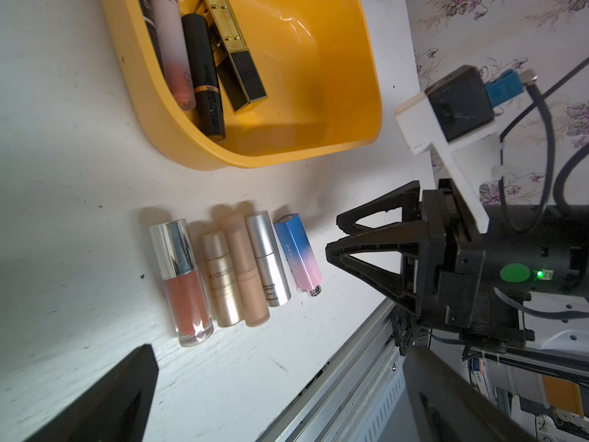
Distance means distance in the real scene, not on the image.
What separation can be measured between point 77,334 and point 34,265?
4.0 cm

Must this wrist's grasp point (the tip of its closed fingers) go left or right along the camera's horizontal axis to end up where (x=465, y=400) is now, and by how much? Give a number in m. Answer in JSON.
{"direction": "right", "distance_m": 0.047}

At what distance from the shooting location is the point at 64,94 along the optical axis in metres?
0.13

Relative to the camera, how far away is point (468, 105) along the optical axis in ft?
0.47

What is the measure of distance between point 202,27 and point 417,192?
208mm

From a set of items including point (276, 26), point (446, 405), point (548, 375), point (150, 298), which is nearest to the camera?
point (446, 405)

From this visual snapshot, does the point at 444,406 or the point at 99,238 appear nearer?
the point at 444,406

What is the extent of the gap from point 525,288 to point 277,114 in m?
0.23

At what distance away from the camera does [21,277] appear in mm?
116

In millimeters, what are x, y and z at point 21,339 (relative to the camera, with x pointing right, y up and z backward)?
(-130, -53, -115)

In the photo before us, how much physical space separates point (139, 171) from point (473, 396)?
188 millimetres

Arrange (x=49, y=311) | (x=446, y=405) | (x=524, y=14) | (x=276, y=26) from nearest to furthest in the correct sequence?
(x=446, y=405) → (x=49, y=311) → (x=276, y=26) → (x=524, y=14)

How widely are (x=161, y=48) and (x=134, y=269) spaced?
0.440ft

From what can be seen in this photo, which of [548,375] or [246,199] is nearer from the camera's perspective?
[246,199]

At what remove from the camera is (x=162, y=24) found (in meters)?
0.16

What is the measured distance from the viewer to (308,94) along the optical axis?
0.934ft

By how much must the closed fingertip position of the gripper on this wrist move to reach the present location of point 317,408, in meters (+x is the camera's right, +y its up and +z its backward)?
(0.026, -0.133, -0.164)

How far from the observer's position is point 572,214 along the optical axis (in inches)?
6.31

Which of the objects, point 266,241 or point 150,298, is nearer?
point 150,298

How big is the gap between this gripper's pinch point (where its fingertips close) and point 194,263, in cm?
9.3

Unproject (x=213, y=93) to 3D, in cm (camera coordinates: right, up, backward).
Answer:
(-5.9, 8.6, -17.7)

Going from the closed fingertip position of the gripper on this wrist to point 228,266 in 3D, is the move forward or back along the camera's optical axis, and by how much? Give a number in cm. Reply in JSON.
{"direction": "forward", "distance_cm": 8.2}

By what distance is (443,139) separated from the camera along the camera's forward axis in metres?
0.15

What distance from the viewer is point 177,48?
163 millimetres

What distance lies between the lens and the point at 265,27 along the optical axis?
0.24 metres

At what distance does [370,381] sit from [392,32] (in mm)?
596

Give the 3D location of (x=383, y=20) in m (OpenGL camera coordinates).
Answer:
(0.172, 0.363, -0.480)
